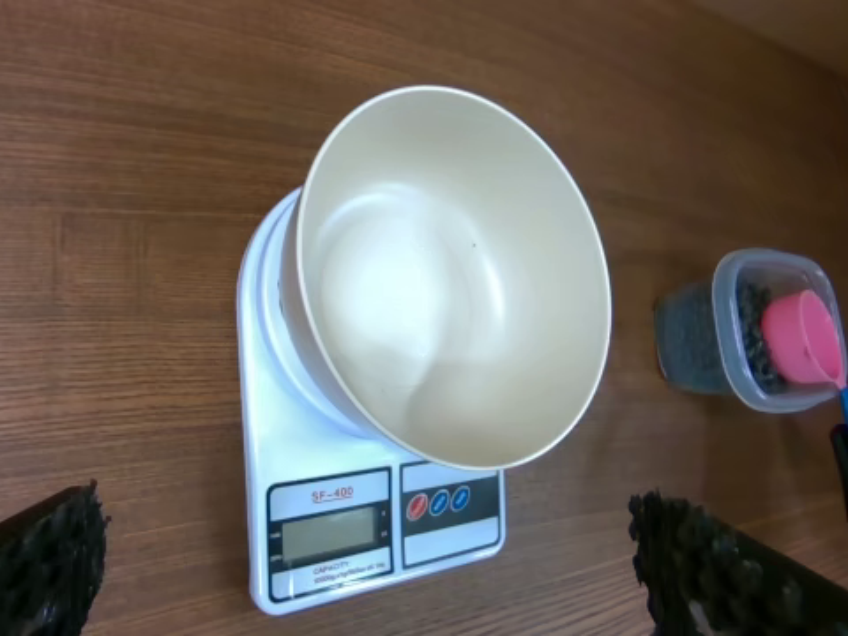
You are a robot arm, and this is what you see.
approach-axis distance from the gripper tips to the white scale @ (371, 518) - 15 centimetres
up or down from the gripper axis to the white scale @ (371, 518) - down
